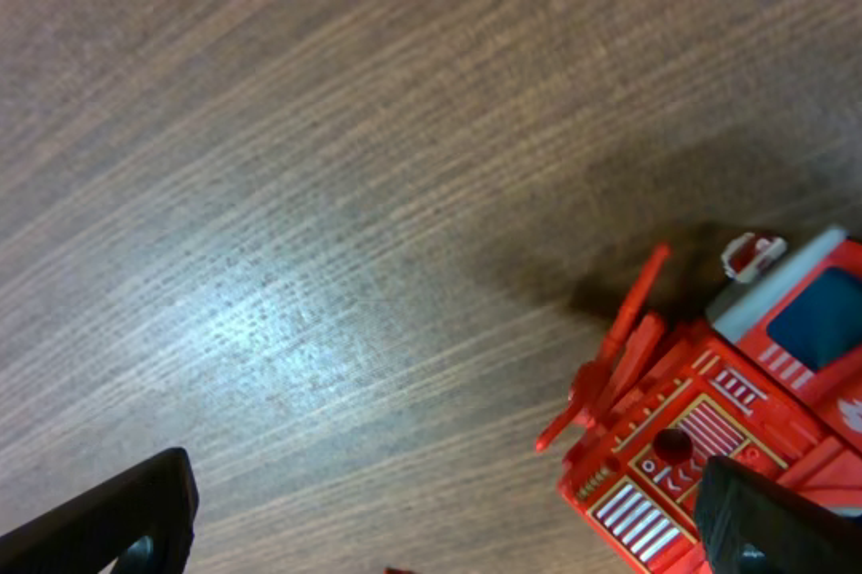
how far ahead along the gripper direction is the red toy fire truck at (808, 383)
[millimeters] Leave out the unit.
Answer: 18
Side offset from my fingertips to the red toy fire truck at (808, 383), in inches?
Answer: right 2.9
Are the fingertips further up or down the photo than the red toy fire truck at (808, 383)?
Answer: down
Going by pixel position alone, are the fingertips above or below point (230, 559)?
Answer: above
